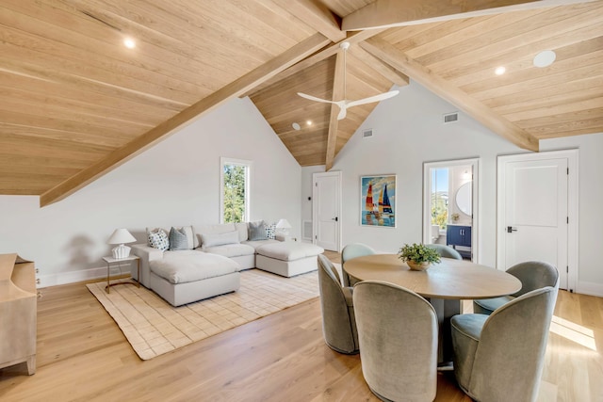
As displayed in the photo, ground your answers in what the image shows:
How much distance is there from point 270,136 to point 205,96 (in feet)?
12.0

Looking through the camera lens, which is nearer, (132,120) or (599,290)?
(132,120)

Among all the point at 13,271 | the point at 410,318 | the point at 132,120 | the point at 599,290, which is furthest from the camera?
the point at 599,290

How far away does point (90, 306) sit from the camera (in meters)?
3.37

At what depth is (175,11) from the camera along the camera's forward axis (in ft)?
8.06

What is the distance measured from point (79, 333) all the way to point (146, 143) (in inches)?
87.9

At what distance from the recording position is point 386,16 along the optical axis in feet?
8.62

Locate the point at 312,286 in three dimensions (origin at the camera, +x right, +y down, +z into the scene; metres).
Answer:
(0.17, 1.31, 4.20)

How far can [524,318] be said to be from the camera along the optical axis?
1.55 m

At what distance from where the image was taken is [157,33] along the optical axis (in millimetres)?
2566

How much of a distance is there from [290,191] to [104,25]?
5690mm

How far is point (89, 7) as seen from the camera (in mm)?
2154

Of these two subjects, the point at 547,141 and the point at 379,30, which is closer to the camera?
the point at 379,30

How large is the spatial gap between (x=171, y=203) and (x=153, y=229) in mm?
873

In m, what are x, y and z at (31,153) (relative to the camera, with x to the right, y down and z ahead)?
(-3.17, -0.55, 3.24)

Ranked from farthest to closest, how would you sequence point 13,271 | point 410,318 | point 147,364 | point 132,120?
point 132,120
point 13,271
point 147,364
point 410,318

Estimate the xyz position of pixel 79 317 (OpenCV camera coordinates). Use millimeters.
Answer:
(-2454, 1292, 3049)

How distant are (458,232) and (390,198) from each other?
1795 mm

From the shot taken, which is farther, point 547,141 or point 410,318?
point 547,141

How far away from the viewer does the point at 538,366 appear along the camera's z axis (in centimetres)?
162

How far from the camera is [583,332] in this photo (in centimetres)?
281

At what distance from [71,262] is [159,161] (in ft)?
7.00

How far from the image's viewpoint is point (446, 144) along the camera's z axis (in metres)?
5.28
